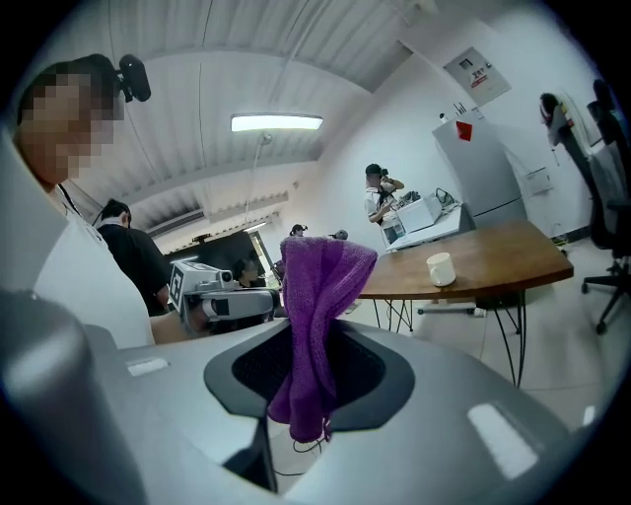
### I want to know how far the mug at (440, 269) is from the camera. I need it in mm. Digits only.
421

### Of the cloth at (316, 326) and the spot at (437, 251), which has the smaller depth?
cloth at (316, 326)

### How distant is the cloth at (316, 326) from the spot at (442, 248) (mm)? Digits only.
964

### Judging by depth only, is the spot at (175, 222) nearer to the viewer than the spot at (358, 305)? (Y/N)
N

